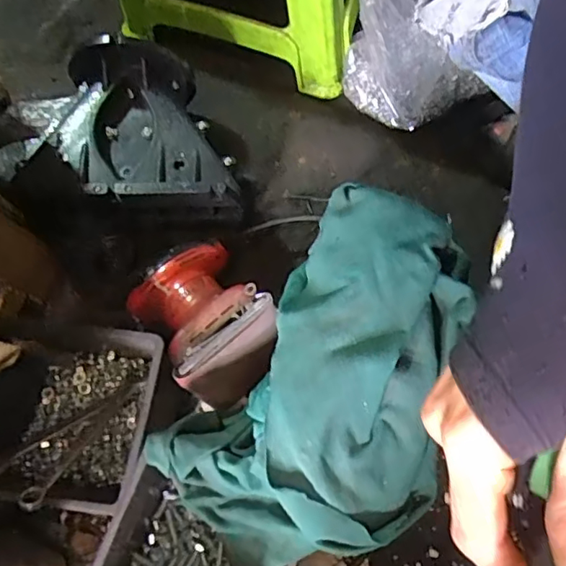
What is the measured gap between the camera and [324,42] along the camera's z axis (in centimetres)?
63.4

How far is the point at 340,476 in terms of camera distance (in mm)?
359

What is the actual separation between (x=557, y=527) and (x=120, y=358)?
1.323ft

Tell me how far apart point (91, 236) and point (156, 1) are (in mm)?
289

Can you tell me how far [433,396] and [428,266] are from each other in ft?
0.581

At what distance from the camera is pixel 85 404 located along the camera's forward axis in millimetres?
520

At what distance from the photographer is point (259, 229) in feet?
1.871

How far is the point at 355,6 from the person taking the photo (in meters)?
0.660

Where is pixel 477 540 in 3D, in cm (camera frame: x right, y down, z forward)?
(7.5, 9.8, 20.7)

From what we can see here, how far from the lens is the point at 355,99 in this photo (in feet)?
2.237

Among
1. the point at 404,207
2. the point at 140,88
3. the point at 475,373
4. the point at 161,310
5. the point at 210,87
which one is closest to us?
the point at 475,373

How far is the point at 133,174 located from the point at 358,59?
0.994 feet

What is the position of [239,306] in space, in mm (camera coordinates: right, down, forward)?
(-33, 20, 484)

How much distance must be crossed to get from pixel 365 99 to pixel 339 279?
1.194 feet

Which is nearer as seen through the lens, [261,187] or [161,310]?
[161,310]

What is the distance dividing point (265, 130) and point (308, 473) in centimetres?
40.3

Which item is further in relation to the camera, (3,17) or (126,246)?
(3,17)

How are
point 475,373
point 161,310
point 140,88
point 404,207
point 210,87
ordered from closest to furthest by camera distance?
point 475,373
point 404,207
point 161,310
point 140,88
point 210,87

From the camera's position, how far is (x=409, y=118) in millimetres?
661

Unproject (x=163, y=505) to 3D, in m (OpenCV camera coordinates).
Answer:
(-0.091, 0.177, 0.467)

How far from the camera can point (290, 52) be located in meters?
0.652

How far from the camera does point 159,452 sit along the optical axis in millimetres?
417
